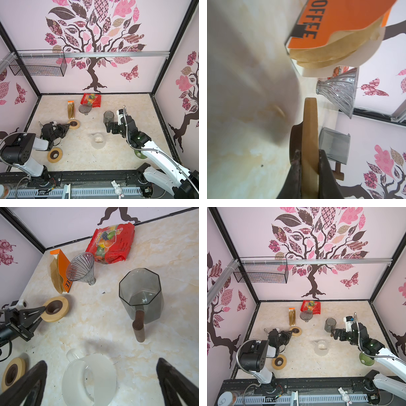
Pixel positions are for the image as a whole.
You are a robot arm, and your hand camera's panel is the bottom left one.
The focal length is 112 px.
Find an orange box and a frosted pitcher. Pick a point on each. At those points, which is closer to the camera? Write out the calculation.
Orange box: pixel (62, 265), depth ≈ 41.8 cm
Frosted pitcher: pixel (77, 377), depth ≈ 28.5 cm
Comparison: 28.5 < 41.8
Answer: frosted pitcher
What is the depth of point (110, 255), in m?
0.380
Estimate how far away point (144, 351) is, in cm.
25.5
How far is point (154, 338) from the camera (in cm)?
25.7
